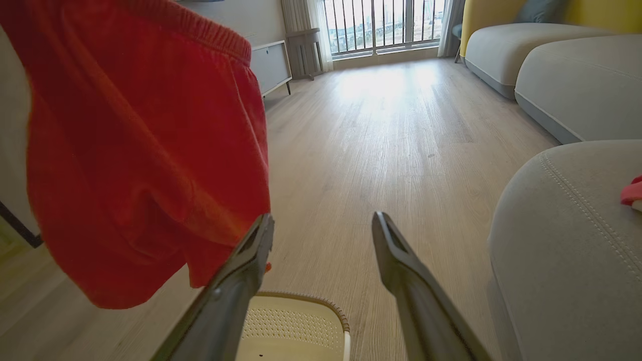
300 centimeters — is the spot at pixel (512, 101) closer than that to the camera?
Yes
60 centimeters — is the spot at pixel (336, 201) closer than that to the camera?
No
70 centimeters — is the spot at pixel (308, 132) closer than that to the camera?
No
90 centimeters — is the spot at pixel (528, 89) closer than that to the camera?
No
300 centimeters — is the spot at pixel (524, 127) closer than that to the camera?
Yes
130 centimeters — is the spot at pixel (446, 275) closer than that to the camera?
Yes
